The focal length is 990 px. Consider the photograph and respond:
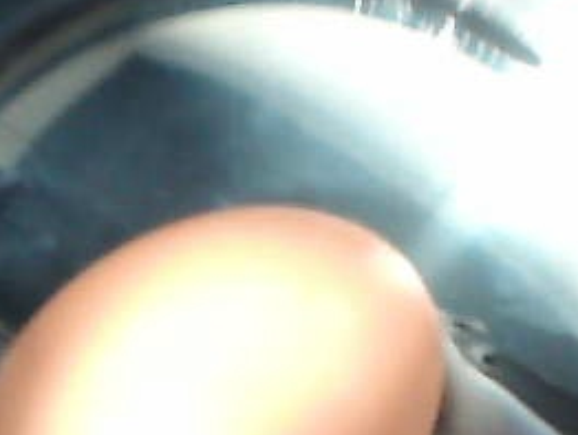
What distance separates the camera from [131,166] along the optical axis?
177mm

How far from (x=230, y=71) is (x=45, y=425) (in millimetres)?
94

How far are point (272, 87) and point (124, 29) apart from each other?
0.029m

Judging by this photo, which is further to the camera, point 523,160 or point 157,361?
point 523,160

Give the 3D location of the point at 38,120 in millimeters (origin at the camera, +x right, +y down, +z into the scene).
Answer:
(-44, -17, 172)

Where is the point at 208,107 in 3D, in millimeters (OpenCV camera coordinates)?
(-14, -20, 179)

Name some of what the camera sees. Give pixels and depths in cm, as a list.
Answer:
- egg (208, 407): 9.9 cm

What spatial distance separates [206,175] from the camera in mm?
180

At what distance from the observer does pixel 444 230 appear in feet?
0.569

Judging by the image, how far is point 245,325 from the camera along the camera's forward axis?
10.4 cm

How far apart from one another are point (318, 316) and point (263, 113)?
0.257 feet

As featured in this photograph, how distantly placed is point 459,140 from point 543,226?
20 mm

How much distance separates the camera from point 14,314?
164 mm

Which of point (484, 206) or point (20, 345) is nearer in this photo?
point (20, 345)

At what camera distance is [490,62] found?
0.173m

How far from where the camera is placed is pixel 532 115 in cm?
17.3

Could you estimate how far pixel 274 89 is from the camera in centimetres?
17.9
